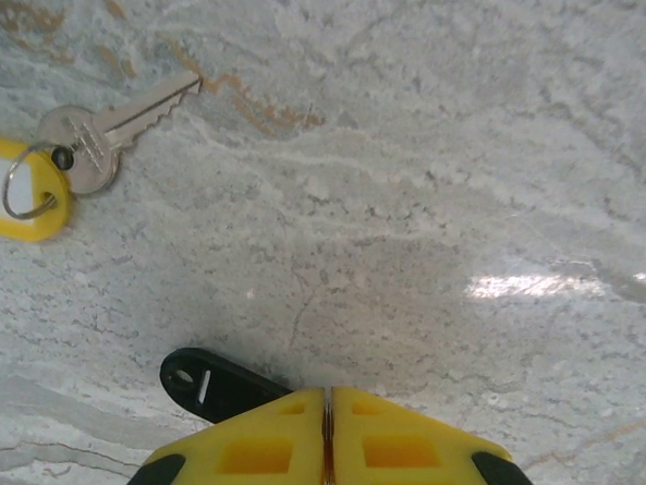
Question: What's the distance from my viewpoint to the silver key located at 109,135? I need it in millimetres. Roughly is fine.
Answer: 89 mm.

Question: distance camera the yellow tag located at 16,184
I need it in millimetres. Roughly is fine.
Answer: 91 mm.

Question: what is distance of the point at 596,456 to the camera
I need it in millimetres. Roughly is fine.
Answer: 106 mm.

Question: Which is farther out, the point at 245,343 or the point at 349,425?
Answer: The point at 245,343.

